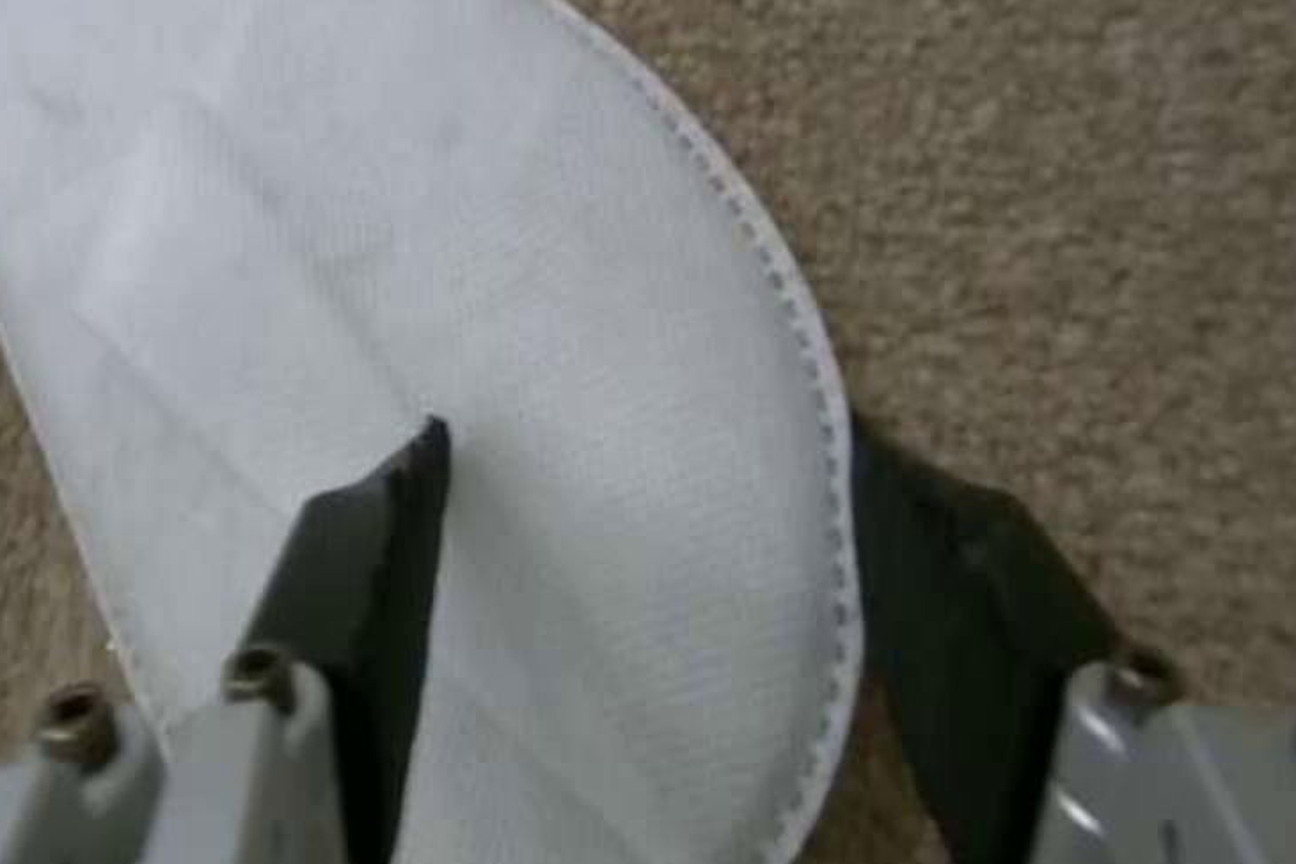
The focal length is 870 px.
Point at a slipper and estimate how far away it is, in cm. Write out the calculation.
Location: (421, 245)
Opposite edges: (66, 508), (771, 223)
Size in the image = sqrt((771 - 66)^2 + (508 - 223)^2) = 760 px
True size: about 12.2 cm
Depth = focal length * true size / size in the image = 870 * 12.2 / 760 = 14.0 cm
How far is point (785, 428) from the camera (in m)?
0.123
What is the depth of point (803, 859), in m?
0.116
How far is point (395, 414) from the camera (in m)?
0.136
